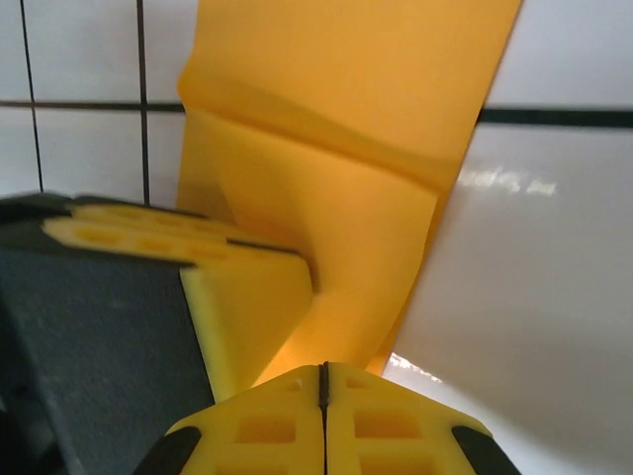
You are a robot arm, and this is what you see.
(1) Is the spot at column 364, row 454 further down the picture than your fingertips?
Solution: Yes.
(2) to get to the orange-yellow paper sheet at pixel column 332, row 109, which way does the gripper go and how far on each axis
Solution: Right: 0.2 cm / up: 5.8 cm / forward: 3.9 cm.
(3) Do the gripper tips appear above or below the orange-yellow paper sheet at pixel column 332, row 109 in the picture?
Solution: Below.
